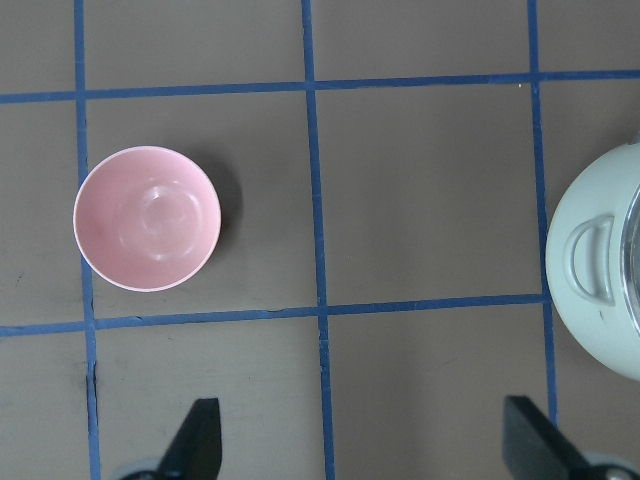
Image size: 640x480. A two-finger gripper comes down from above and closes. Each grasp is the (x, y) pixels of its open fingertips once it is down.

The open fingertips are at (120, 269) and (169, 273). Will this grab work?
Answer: No

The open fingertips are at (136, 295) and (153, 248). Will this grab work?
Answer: Yes

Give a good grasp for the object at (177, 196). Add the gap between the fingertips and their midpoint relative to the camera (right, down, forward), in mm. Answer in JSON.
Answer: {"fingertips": [[125, 293], [166, 240]], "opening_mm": 64, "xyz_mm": [-173, 27, 450]}

